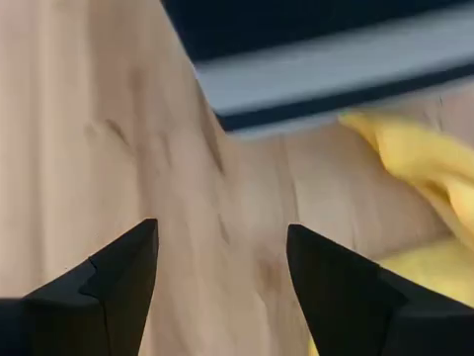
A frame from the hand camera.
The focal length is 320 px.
Only counting the approach direction, the yellow cloth at (462, 182) is forward of the fingertip plane by 12 centimetres.
Centering the tool tip on the yellow cloth at (462, 182) calls for a sideways translation of 19 centimetres right.
